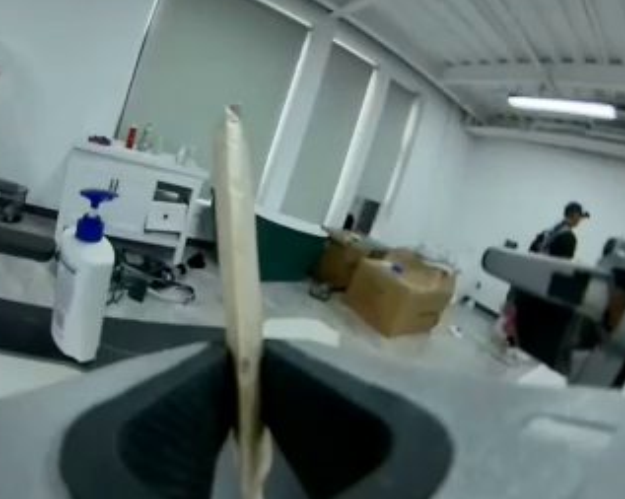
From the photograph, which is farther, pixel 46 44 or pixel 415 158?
pixel 415 158

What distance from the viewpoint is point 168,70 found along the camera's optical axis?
6.895 feet

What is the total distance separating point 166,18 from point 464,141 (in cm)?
469.2

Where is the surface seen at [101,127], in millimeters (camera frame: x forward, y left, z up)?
(1939, 1749, 999)

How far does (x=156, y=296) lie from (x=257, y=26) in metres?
2.654

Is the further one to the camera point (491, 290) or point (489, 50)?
point (491, 290)

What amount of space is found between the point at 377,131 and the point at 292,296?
2406mm

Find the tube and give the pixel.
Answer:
(233, 269)

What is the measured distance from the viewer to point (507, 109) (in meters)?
4.052

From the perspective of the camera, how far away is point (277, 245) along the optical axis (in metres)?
2.559

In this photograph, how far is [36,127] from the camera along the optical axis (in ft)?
5.274

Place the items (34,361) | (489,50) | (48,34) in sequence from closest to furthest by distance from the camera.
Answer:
(34,361) → (48,34) → (489,50)

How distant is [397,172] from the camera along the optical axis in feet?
13.516

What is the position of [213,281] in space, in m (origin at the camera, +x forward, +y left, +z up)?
(2.296, 0.769, -0.268)

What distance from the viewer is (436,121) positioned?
410.7 cm

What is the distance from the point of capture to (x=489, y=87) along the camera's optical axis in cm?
356.2

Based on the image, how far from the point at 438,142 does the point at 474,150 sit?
0.944m

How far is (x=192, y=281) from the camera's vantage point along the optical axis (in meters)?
2.153
